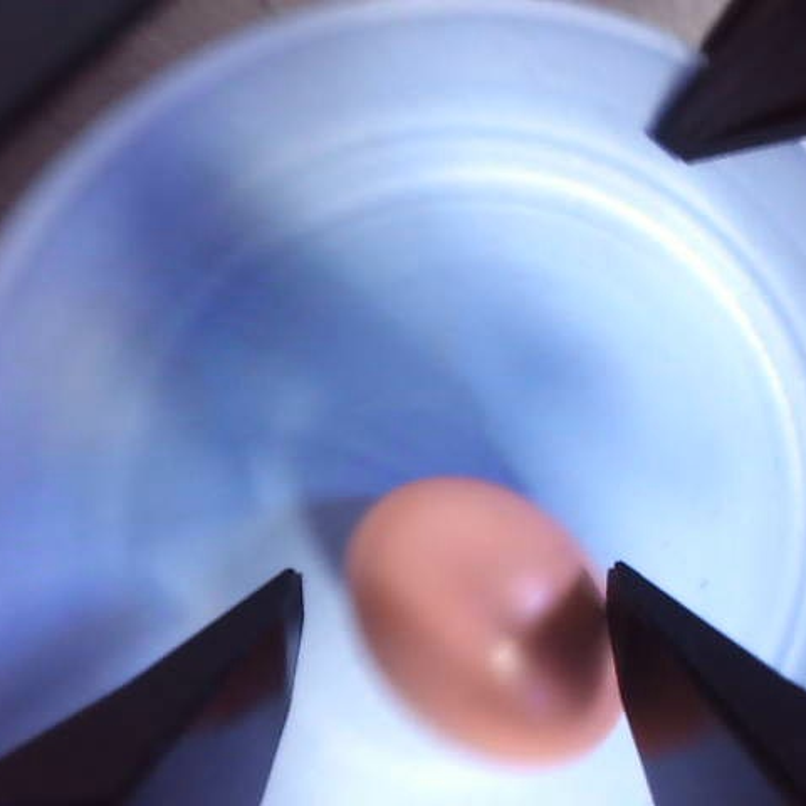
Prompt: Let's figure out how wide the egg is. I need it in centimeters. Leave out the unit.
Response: 3.9

